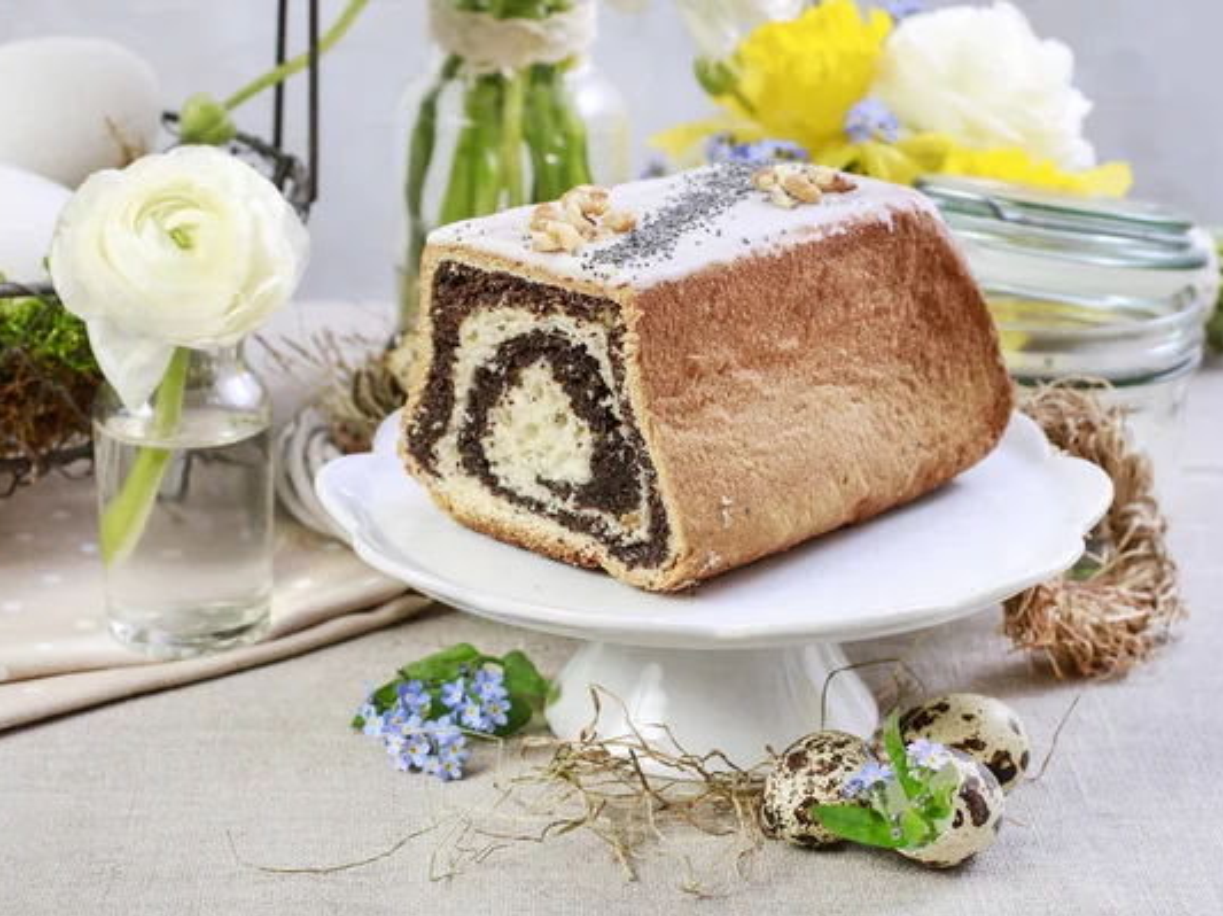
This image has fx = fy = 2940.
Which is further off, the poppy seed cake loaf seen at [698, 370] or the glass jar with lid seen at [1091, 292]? The glass jar with lid, by depth.
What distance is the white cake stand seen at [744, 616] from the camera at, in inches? Close to 30.6 in.
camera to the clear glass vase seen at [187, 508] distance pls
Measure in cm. Somewhere near 86.9 cm.
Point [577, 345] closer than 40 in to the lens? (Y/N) Y.
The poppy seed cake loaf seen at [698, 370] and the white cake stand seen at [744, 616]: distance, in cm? Best guess: 6.8 cm.
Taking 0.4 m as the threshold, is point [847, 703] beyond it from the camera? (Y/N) Y.
